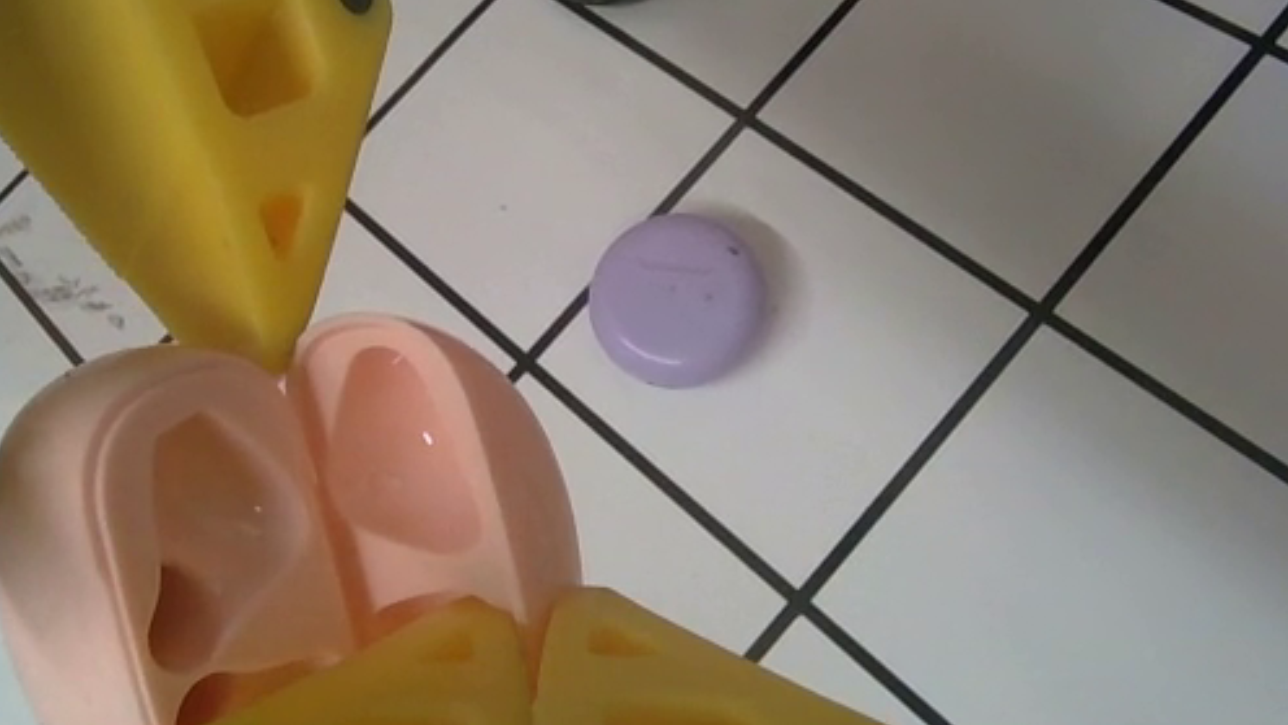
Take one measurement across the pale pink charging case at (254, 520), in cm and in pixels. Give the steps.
Actual size ~ 4.8 cm
Edge pixels: (2, 615), (534, 415)
Size in the image = sqrt((534 - 2)**2 + (615 - 415)**2) = 568 px
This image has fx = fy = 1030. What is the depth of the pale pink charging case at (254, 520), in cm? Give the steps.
Depth = focal length * actual size / size in the image = 1030 * 4.8 / 568 = 8.7 cm
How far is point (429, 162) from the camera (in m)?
0.337
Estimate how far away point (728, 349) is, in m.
0.272
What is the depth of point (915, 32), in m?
0.309
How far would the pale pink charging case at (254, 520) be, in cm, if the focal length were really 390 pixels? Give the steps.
Depth = focal length * actual size / size in the image = 390 * 4.8 / 568 = 3.3 cm
